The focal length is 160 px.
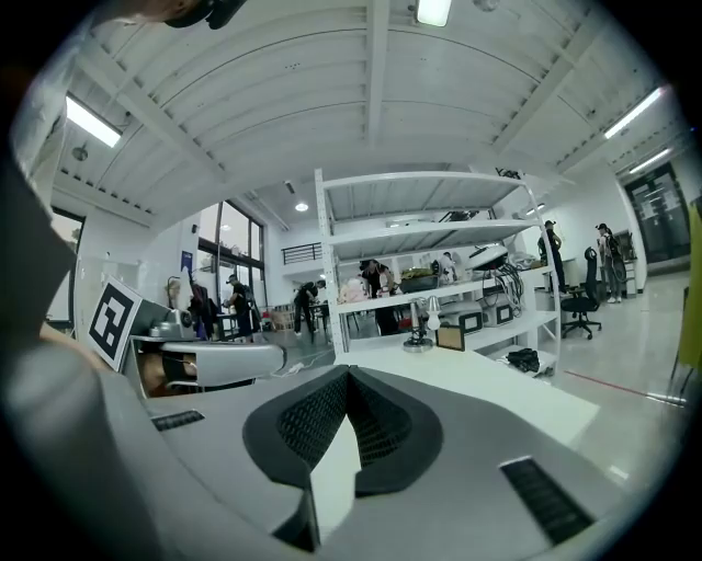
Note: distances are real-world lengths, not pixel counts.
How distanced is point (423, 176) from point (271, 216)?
6281 mm

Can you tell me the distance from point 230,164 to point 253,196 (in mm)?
3899

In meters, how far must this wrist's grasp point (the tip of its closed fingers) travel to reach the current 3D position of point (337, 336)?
0.849

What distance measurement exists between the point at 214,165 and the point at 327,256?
79.56 inches

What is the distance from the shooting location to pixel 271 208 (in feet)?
17.922

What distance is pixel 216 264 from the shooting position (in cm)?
380.4

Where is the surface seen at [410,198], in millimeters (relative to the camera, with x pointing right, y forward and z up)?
(534, 1347, 726)

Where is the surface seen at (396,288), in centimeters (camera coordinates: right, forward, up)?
(37.8, 134.6, -7.1)

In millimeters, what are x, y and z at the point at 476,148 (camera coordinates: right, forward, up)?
(1732, 1595, 1819)

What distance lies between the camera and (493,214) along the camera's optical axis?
60.35 inches

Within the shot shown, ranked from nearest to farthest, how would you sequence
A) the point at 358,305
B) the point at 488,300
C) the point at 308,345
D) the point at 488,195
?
the point at 358,305, the point at 488,300, the point at 488,195, the point at 308,345

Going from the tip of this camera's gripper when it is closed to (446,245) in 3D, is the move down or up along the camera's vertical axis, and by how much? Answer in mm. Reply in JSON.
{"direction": "up", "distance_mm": 394}

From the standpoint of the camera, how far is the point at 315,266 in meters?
6.248

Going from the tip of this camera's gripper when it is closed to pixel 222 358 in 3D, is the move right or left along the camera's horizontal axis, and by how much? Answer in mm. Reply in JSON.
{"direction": "left", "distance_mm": 94}

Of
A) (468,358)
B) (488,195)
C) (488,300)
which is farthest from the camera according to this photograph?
(488,195)

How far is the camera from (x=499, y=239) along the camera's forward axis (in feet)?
4.649

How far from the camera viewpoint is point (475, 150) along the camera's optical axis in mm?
1601

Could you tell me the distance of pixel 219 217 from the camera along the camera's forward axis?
155.71 inches

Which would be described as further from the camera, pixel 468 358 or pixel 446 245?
pixel 446 245

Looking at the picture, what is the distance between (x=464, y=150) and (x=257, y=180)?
8.903 ft

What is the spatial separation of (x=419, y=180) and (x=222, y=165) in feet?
7.484

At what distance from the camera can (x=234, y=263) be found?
4.580 m

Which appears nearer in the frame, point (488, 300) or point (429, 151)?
point (488, 300)

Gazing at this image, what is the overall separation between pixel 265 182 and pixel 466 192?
2240 mm

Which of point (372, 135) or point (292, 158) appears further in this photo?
point (292, 158)

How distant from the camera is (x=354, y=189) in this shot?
112.7cm

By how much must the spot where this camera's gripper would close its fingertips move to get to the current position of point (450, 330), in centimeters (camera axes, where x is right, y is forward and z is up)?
(43.8, 53.5, -16.5)
